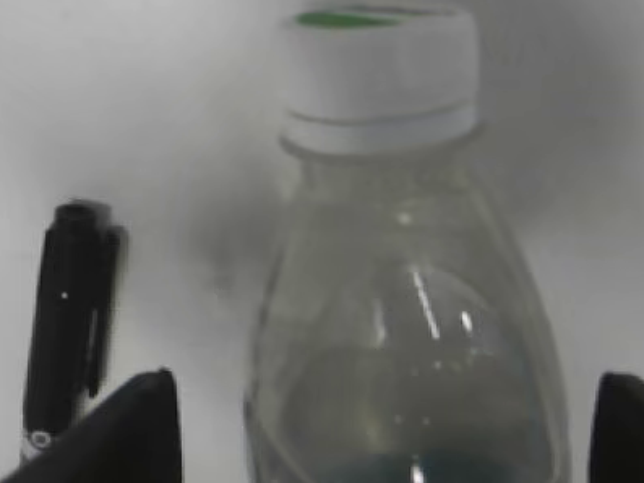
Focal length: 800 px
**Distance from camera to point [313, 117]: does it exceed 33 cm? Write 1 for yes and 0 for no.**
0

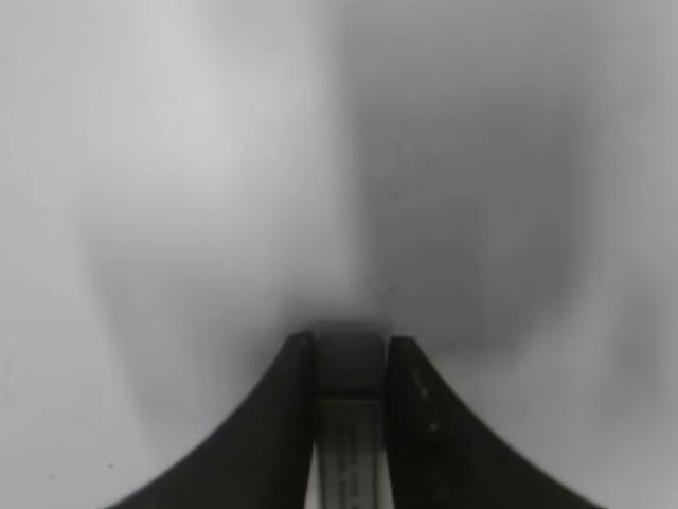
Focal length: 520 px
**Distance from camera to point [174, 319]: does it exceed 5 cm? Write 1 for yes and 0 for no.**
1

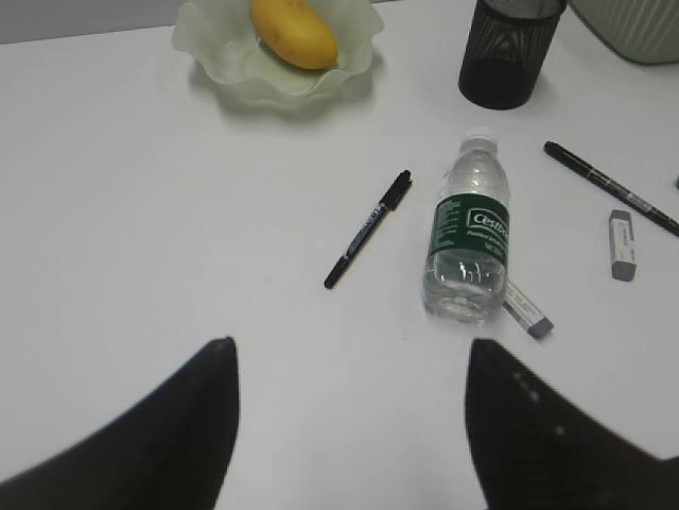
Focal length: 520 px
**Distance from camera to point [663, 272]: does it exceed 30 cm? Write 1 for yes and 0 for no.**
1

